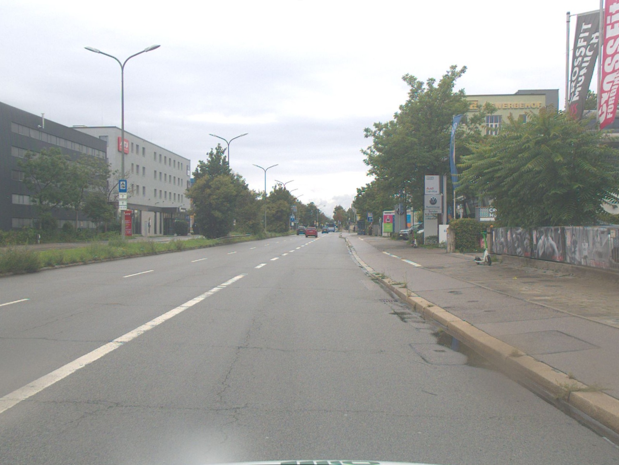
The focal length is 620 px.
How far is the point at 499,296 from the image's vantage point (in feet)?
45.5

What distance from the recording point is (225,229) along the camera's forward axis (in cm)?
5616

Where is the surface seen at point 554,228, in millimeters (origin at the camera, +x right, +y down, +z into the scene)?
(7332, -102, 18836)

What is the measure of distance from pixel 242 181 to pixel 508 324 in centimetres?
4688

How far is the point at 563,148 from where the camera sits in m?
17.4

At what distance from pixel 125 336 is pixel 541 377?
5.98m

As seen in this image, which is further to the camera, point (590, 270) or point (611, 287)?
point (590, 270)

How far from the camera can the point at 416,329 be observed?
10768 millimetres

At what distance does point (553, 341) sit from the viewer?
8803mm

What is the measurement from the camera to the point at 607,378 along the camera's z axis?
646 cm

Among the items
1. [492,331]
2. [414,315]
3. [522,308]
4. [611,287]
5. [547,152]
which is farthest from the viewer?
[547,152]

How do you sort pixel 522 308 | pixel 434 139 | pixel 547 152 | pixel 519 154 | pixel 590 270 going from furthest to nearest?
pixel 434 139 > pixel 519 154 > pixel 547 152 > pixel 590 270 > pixel 522 308

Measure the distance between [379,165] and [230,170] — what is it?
1737cm

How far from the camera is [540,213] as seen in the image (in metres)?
19.0

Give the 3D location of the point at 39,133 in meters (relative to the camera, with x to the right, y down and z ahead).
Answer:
(-28.11, -9.77, 64.38)

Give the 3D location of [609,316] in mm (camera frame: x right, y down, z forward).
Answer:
(4888, 1294, 10287)

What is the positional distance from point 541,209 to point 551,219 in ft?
2.03

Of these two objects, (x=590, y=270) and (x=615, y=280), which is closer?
(x=615, y=280)

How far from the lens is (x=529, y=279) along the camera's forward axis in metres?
17.8

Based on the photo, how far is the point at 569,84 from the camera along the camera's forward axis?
68.9 ft

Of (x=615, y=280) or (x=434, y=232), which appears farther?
(x=434, y=232)

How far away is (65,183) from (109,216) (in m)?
11.8

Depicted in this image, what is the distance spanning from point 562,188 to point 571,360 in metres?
11.2
